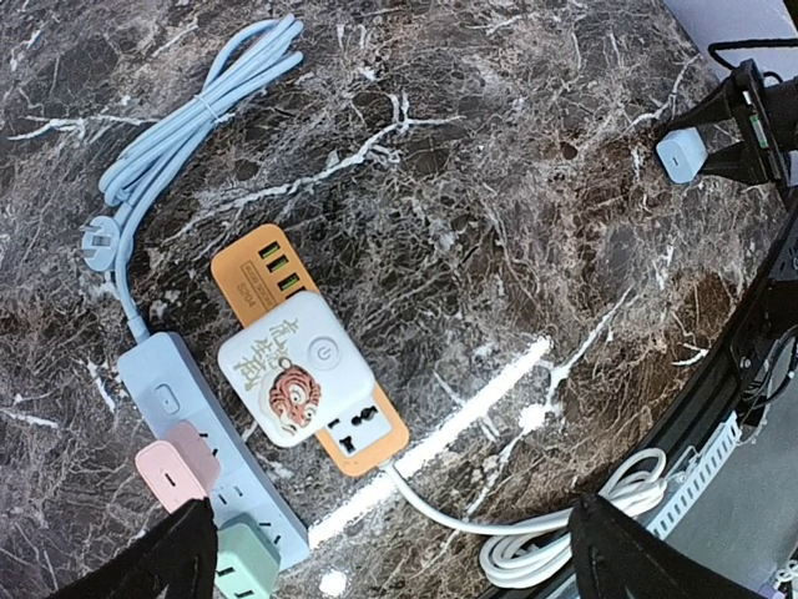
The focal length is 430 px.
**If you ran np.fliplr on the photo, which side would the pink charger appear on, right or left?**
right

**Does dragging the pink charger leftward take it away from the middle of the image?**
yes

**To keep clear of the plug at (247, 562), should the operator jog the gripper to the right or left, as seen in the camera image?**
right

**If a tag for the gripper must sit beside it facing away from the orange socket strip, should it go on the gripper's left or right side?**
right

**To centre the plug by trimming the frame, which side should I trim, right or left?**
right

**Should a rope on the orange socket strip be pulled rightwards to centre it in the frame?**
yes

